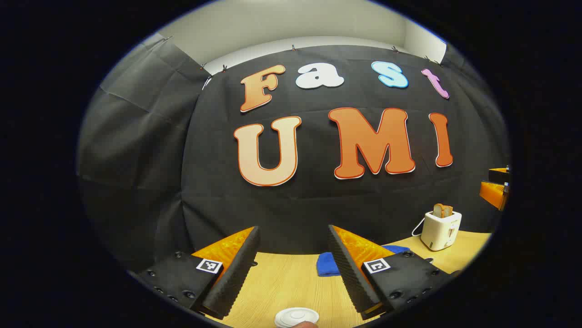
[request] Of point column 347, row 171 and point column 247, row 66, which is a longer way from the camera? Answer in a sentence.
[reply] Point column 247, row 66 is further.
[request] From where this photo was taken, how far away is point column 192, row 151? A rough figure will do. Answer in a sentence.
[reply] The camera is 25 inches from point column 192, row 151.
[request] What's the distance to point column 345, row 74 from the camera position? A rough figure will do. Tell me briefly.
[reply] Looks like 22 inches.
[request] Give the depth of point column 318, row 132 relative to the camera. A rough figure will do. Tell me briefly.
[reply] Roughly 22 inches from the viewpoint.
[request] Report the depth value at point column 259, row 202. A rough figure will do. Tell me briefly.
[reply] Roughly 24 inches from the viewpoint.
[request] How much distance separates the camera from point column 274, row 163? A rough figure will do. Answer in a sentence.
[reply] It's 24 inches away.
